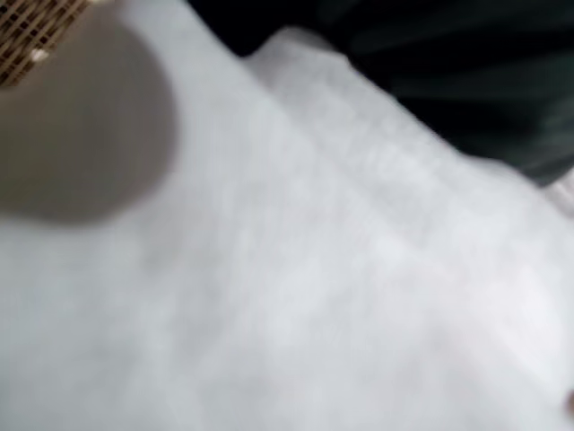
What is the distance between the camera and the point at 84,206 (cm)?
Around 12.9 cm.
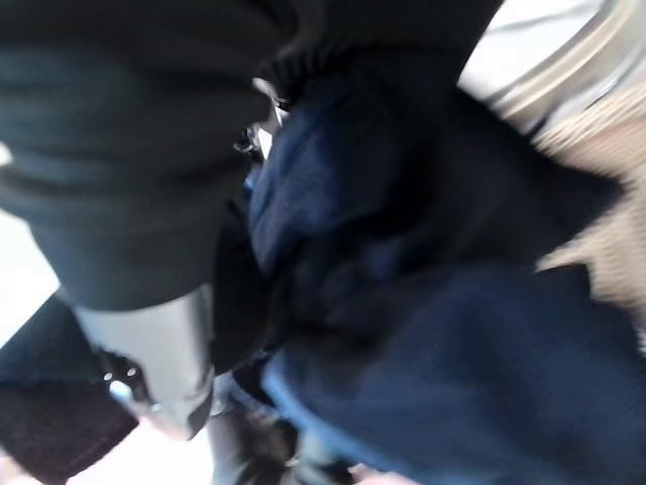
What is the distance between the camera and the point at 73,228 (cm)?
Around 6.8 cm.
